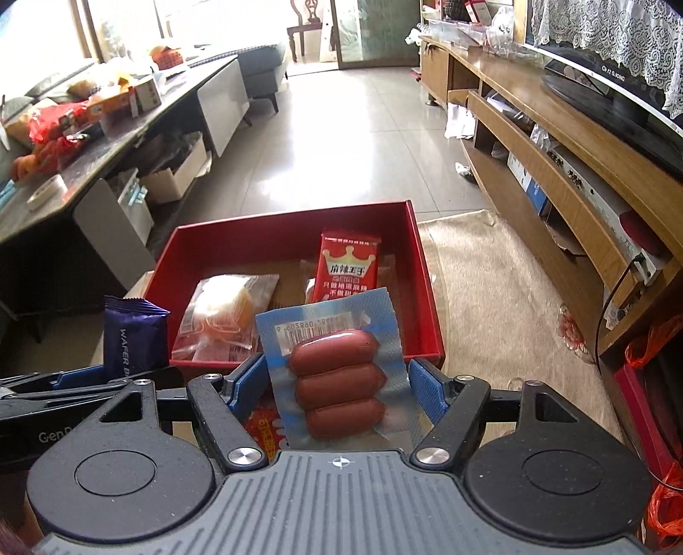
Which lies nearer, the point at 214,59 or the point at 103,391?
the point at 103,391

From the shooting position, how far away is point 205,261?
37.7 cm

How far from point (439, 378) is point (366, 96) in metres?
1.814

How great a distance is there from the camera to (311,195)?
938mm

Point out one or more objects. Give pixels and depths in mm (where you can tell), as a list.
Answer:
- red box (427, 299): 246 mm
- wooden TV cabinet (555, 141)

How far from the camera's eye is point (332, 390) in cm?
12.8

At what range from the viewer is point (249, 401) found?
0.341 feet

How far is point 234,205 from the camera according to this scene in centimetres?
95.3

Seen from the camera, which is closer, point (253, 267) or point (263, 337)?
point (263, 337)

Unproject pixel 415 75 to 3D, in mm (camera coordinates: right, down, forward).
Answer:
(516, -1504, 1842)

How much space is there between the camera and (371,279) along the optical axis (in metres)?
0.291

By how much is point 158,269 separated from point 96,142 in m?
0.627

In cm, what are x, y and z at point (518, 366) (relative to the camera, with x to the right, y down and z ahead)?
(16.7, 7.4, 26.3)

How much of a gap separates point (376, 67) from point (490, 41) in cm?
166.3

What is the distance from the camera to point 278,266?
37.2 centimetres

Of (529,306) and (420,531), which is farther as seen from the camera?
(529,306)

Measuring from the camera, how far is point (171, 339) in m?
0.311

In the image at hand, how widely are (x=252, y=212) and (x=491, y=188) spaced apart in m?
0.674
